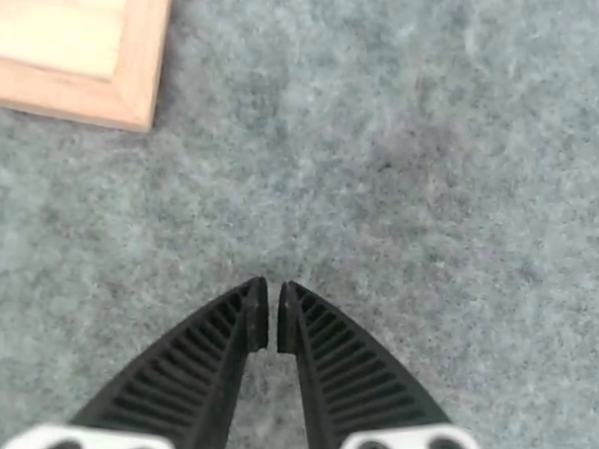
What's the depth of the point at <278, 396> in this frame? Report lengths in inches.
about 5.4 inches

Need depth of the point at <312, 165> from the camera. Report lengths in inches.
about 5.5 inches

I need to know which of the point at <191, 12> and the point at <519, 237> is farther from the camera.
the point at <519, 237>

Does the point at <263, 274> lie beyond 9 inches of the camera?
no

